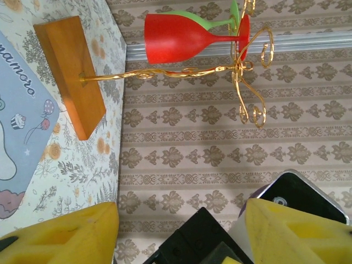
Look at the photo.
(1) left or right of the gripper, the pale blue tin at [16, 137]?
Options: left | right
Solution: left
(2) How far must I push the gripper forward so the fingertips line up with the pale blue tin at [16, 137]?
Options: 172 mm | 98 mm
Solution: 98 mm
